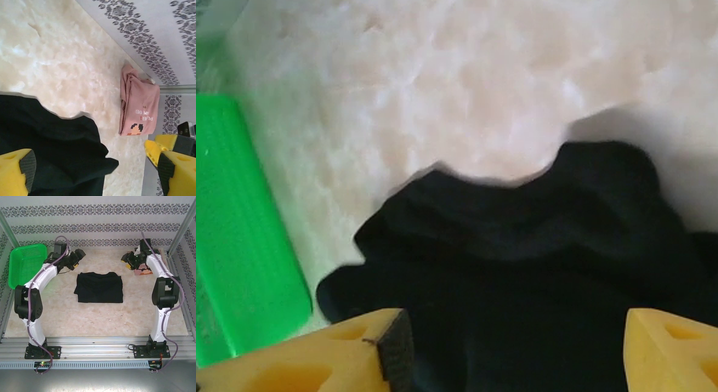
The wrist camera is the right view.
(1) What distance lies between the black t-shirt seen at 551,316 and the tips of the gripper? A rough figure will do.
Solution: 6 inches
